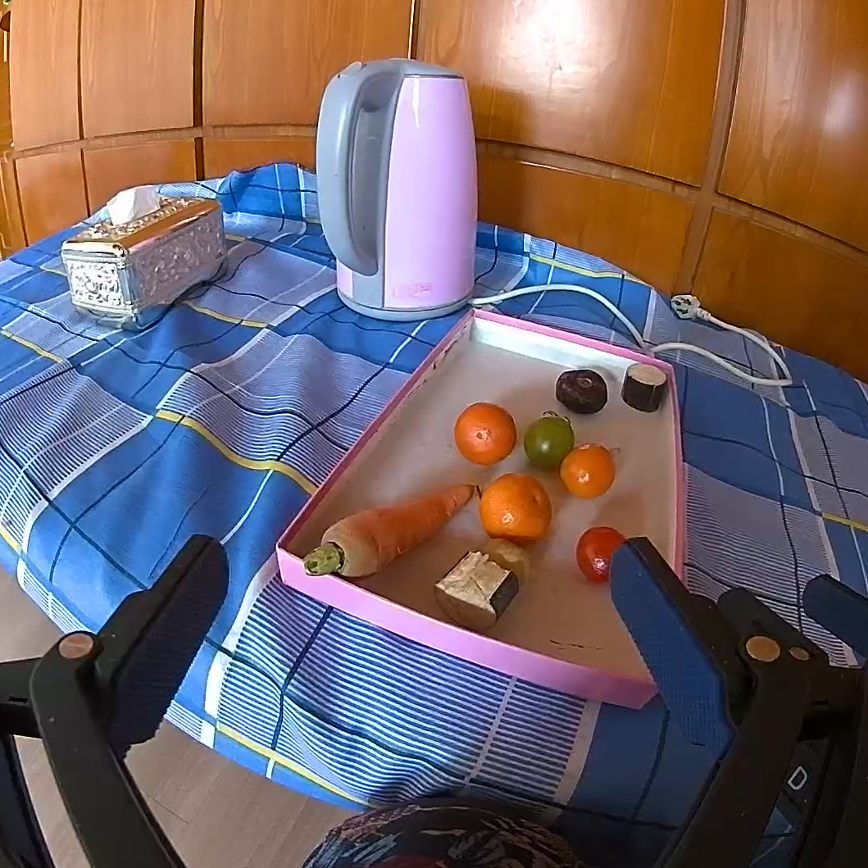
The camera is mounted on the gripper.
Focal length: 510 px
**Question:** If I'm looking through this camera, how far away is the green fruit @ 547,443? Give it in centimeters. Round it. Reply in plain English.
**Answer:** In camera coordinates, the green fruit @ 547,443 has a depth of 31cm.

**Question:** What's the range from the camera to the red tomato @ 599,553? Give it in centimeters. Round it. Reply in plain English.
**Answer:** The camera is separated from the red tomato @ 599,553 by 24cm.

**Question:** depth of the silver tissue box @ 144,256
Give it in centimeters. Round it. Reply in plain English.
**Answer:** The depth of the silver tissue box @ 144,256 is 43cm.

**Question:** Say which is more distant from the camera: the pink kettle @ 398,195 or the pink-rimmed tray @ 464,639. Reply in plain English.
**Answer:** In this photo, of the pink kettle @ 398,195 and the pink-rimmed tray @ 464,639, the more distant one is the pink kettle.

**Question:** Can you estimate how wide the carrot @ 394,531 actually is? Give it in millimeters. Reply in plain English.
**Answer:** The estimated width of the carrot @ 394,531 is 25mm.

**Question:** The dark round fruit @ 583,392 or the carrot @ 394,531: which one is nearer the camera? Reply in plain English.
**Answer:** Of the dark round fruit @ 583,392 and the carrot @ 394,531, the one in front from the camera's view is the carrot.

